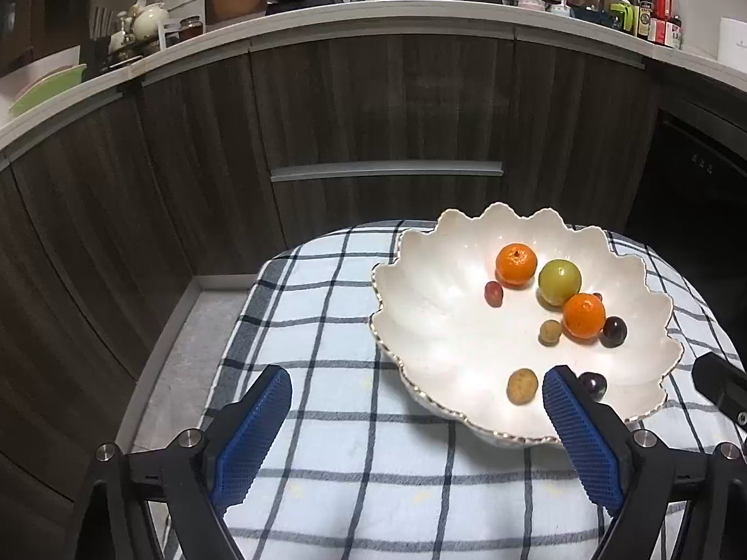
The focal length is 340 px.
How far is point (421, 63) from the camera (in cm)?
63.0
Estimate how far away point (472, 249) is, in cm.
38.0
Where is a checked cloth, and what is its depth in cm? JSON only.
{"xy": [377, 480], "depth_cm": 21.8}
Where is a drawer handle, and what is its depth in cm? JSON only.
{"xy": [388, 171], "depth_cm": 79.2}
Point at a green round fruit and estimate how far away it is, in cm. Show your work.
Position in the image: (559, 282)
Endpoints: (559, 258), (559, 309)
Size in the image = 309 − 258 = 51 px
Physical size ≈ 5.2 cm
Distance = focal length × physical size ÷ size in the image = 340 × 5.2 ÷ 51 = 34.7 cm
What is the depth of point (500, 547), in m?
0.175
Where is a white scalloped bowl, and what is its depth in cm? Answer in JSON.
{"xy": [421, 309], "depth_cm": 32.9}
